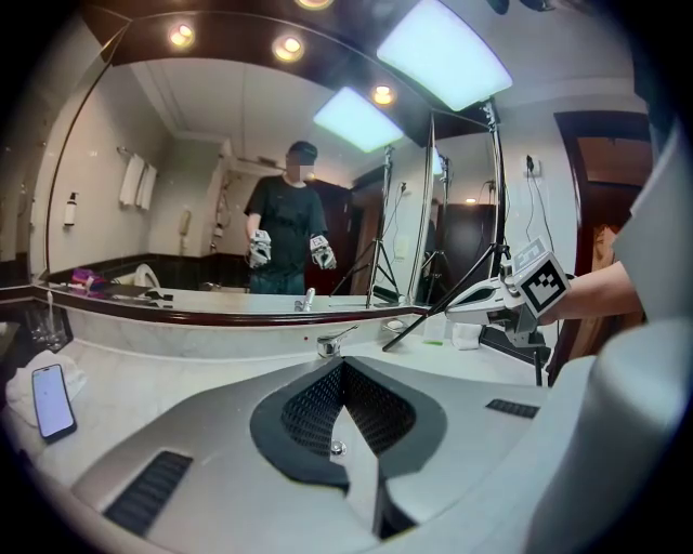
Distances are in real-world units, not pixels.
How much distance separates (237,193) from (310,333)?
6.263ft

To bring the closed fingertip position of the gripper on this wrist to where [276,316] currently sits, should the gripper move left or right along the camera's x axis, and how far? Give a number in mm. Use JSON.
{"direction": "left", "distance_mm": 177}

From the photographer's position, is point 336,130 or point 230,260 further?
point 230,260

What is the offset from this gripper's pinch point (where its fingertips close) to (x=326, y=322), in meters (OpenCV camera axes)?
(-0.055, 0.086, 0.352)

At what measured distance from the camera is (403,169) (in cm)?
102.9

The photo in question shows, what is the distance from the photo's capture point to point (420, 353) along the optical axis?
53.1cm

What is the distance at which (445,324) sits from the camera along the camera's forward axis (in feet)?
1.97

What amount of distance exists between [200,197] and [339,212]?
1565 mm

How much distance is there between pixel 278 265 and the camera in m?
1.01

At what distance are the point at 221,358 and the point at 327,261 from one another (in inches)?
26.37

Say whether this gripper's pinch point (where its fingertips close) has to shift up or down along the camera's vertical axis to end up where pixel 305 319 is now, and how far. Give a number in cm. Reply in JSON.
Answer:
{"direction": "down", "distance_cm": 6.8}

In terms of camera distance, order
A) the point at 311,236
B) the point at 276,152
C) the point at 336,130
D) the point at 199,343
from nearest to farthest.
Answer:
the point at 199,343, the point at 336,130, the point at 311,236, the point at 276,152

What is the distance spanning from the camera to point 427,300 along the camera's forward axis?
92.0 centimetres

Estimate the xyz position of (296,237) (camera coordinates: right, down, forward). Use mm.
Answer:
(-302, -247, 1025)

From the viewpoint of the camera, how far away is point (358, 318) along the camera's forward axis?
0.52 metres

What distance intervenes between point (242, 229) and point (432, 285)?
1949mm

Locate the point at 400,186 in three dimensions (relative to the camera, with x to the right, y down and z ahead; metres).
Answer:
(0.414, -0.641, 1.057)

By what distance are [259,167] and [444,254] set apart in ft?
6.96

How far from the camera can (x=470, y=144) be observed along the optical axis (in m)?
0.71

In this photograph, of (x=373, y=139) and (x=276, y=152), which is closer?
(x=373, y=139)

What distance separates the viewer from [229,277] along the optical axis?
5.589ft

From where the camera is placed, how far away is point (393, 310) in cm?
60.5

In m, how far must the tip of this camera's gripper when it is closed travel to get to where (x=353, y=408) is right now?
0.04

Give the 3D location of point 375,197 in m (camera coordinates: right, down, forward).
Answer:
(0.407, -0.978, 1.909)

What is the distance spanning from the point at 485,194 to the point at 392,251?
2.260 feet

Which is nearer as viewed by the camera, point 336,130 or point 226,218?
point 336,130

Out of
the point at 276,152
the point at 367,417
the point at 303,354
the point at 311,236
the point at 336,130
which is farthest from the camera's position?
the point at 276,152
